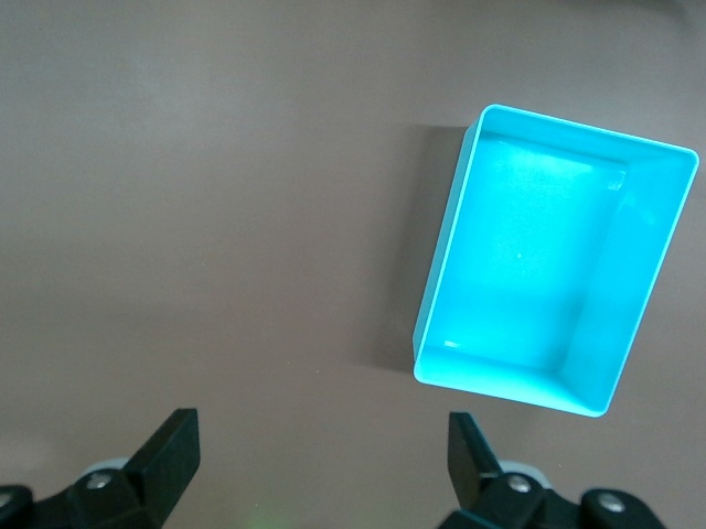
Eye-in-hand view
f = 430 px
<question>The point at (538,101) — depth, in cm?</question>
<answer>Close to 53.7 centimeters.</answer>
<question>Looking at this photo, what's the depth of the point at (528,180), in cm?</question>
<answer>Around 55.5 centimeters.</answer>
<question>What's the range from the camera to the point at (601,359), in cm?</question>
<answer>52.9 centimeters from the camera.</answer>
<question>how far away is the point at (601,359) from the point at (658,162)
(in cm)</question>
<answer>Best guess: 24.6 centimeters.</answer>
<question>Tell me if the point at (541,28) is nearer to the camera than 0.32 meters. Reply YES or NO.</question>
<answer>NO</answer>
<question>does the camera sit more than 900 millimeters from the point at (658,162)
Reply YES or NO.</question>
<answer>NO</answer>
